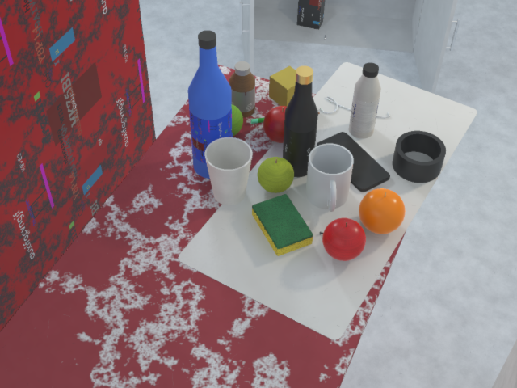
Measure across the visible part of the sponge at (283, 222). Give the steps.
True size: about 7.5 cm
Edges: (264, 235), (299, 213)
Size in the image = sqrt((299 - 264)^2 + (235 - 213)^2) = 41 px
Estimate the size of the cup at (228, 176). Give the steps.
True size: about 12.3 cm
Edges: (228, 137), (228, 204)
Size in the image = 204 - 137 = 67 px
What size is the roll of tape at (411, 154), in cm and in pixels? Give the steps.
True size: about 9.2 cm
Edges: (394, 150), (442, 162)
Size in the image = sqrt((442 - 394)^2 + (162 - 150)^2) = 49 px
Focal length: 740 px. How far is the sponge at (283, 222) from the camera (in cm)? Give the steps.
Distance from the camera = focal length * true size / size in the image = 740 * 7.5 / 41 = 135.4 cm
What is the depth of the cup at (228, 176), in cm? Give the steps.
Distance from the camera = focal length * true size / size in the image = 740 * 12.3 / 67 = 135.9 cm
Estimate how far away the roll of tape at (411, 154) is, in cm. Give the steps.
Distance from the camera = focal length * true size / size in the image = 740 * 9.2 / 49 = 138.9 cm
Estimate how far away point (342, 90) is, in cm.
159.0
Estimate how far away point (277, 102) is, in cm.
155.6
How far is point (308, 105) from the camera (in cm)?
130.0
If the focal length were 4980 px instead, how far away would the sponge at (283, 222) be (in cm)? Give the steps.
Distance from the camera = focal length * true size / size in the image = 4980 * 7.5 / 41 = 911.0 cm
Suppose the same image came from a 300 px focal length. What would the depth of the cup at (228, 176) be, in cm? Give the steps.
Distance from the camera = focal length * true size / size in the image = 300 * 12.3 / 67 = 55.1 cm
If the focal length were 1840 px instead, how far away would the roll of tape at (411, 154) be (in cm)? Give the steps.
Distance from the camera = focal length * true size / size in the image = 1840 * 9.2 / 49 = 345.5 cm
